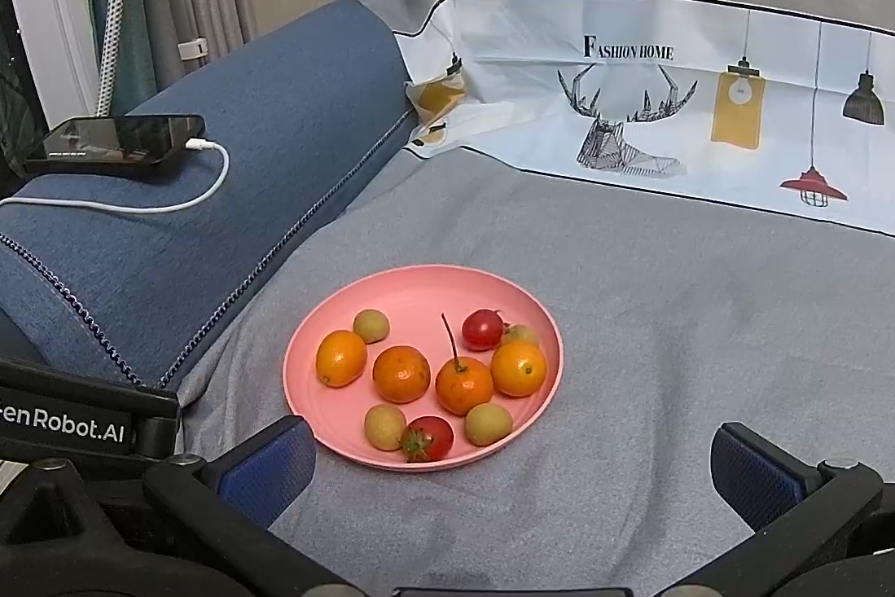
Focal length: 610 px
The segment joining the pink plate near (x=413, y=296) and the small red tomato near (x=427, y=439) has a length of 16.1 cm.
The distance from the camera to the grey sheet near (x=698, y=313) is 48.8 cm.
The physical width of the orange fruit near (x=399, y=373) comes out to 3.9 cm.
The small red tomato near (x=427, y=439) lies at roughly 36.2 cm from the camera.
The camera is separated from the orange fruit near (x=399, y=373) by 40.1 cm.
